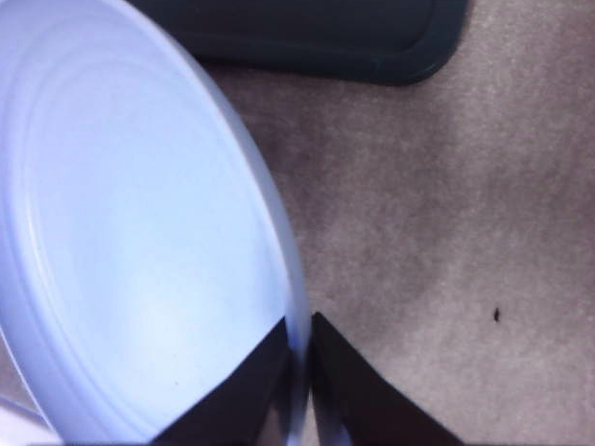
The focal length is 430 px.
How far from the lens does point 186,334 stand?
165 millimetres

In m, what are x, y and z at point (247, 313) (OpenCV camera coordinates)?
(-0.016, 0.029, 0.138)

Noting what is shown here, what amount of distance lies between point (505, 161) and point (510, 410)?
0.101m

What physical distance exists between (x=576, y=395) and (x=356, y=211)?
0.369ft

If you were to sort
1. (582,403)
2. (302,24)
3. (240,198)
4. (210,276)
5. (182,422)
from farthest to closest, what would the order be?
(302,24) > (582,403) > (210,276) > (240,198) > (182,422)

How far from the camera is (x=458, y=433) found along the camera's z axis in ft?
0.599

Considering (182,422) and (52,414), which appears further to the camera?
(52,414)

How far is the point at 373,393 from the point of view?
80 millimetres

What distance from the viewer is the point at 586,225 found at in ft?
0.545

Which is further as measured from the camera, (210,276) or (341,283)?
(341,283)

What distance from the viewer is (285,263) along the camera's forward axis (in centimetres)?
9.7

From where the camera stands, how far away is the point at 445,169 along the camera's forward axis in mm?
182

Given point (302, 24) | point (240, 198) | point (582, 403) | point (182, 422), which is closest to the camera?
point (182, 422)

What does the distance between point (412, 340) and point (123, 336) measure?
0.126 m

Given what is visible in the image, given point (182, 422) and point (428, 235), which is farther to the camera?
point (428, 235)

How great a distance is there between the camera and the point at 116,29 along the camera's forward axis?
129mm

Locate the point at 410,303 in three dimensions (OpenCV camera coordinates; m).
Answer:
(0.049, 0.035, 0.188)

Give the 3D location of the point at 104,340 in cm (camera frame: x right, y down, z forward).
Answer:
(-8.8, 5.3, 20.0)

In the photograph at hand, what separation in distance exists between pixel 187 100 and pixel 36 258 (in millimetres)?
139

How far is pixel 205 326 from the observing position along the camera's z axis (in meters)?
0.156

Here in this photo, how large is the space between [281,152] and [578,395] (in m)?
0.159

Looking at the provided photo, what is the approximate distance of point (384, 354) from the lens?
0.192m

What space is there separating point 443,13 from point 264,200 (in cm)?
13.1
